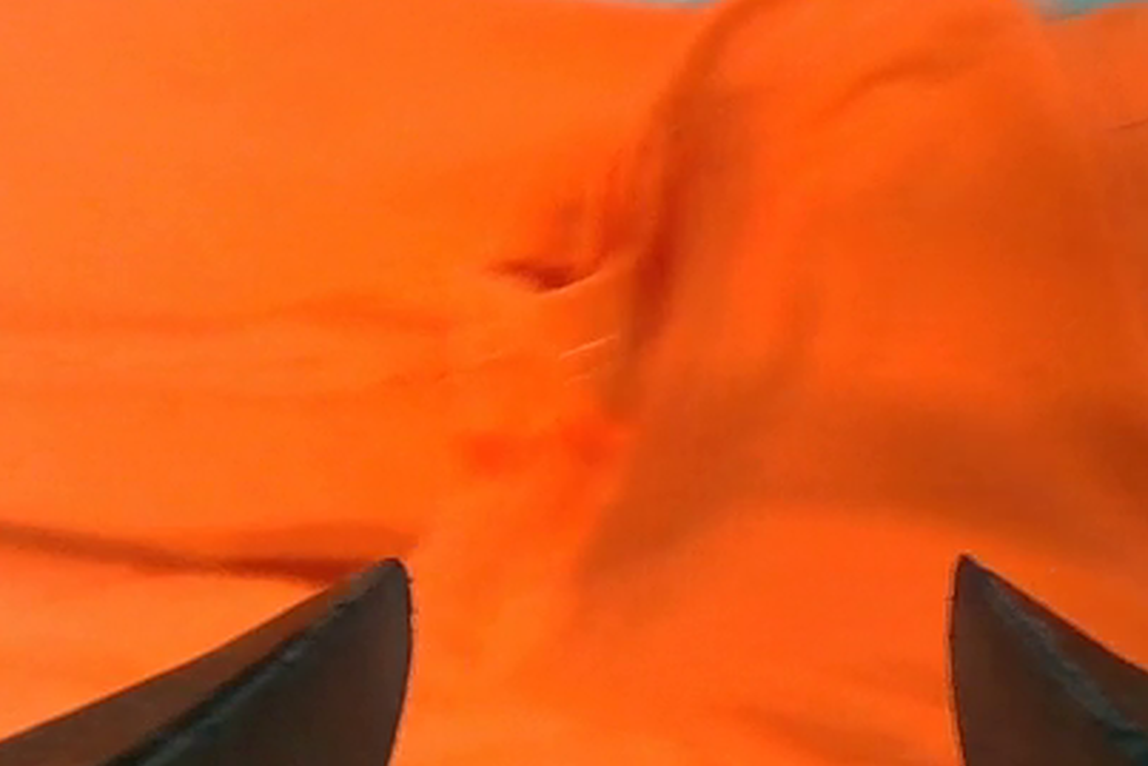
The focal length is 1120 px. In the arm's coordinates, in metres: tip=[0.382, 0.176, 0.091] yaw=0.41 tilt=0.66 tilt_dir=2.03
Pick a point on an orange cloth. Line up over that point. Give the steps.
Orange cloth: pixel (215, 286)
Spot straight below the gripper: (706, 466)
Error right in the image ≈ -0.094 m
Error up in the image ≈ 0.037 m
Image right, in the arm's axes = (cos(yaw), sin(yaw)) = (cos(0.41), sin(0.41)) = (0.917, 0.399)
Image up, in the arm's axes = (-sin(yaw), cos(yaw)) = (-0.399, 0.917)
Move = error right · image right + error up · image up = -0.094 · (0.917, 0.399) + 0.037 · (-0.399, 0.917) = (-0.101, -0.004) m
Target = tip + move = (0.382, 0.176) + (-0.101, -0.004) = (0.281, 0.172) m
Distance to move = √((-0.101)² + (-0.004)²) = 0.101 m
Lined up to begin with (within 0.02 m)? 0.101 ≥ 0.02, so no
